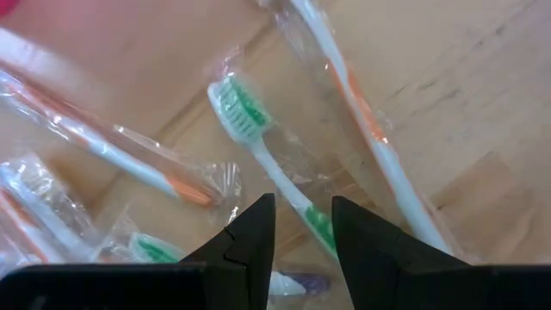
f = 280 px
- sideways and up-down fingertip shift to the green toothbrush seen at [275, 175] (cm; count right and down as positive): (-1.1, -0.6)
- fingertip plane to the green toothbrush seen at [275, 175] (cm): 1.5
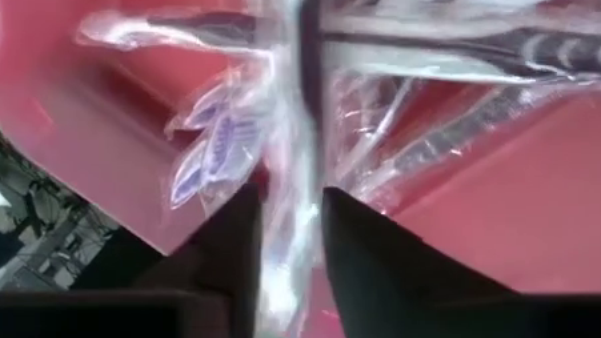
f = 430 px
- fingertip plane to the wrapped purple toothbrush seen at [288, 84] (cm): 2.1
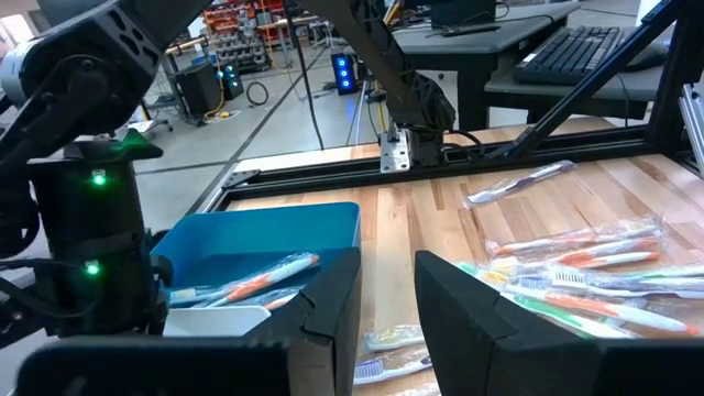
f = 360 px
- fingertip plane to the pink bin seen at [314, 224] (cm): 33.1
